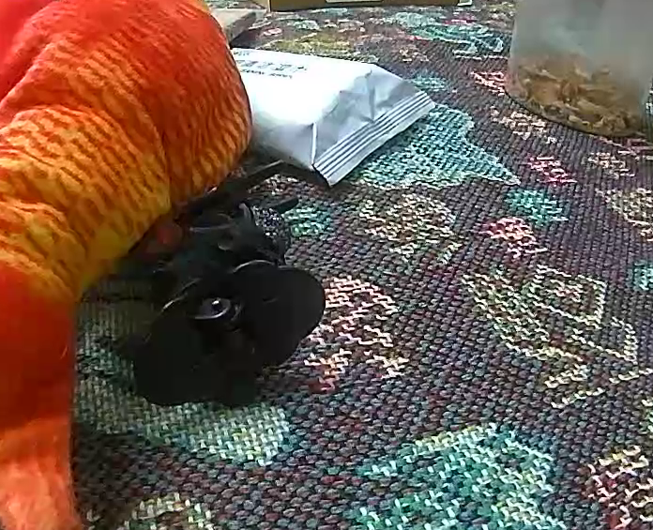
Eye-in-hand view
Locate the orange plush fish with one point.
(51, 228)
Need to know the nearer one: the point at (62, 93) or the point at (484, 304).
The point at (62, 93)
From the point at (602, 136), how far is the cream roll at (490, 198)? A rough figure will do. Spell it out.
Not visible
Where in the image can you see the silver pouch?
(330, 106)
